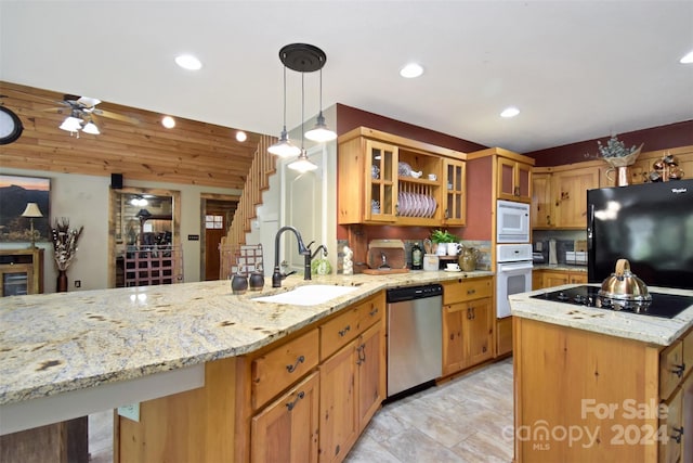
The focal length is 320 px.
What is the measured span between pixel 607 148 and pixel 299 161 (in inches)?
136

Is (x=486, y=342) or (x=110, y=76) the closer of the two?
(x=110, y=76)

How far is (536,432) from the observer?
58.8 inches

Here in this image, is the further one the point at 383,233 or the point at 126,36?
the point at 383,233

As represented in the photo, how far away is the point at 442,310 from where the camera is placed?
8.83 feet

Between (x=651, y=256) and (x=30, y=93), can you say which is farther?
(x=30, y=93)

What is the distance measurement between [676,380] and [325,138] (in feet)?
6.64

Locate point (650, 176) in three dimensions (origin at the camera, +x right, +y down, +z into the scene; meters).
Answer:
(3.09, -0.56, 3.21)

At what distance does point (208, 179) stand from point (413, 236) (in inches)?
188

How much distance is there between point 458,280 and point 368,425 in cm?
141

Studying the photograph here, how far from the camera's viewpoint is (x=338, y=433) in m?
1.64

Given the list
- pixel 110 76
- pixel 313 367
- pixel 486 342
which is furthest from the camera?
pixel 486 342

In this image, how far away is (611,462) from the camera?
128 cm

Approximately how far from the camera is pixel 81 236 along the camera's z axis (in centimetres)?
539

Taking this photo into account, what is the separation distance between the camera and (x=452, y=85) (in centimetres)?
248

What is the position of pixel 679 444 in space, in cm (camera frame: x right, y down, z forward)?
(147, 93, 139)

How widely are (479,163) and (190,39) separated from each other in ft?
9.20

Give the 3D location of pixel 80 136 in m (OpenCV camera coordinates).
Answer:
(-3.98, -1.43, 4.72)

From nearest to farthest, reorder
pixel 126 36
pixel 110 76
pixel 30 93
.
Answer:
pixel 126 36 → pixel 110 76 → pixel 30 93

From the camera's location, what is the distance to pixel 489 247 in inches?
127

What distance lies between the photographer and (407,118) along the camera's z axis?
319cm

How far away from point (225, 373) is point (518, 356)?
53.8 inches

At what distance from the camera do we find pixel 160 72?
226 centimetres
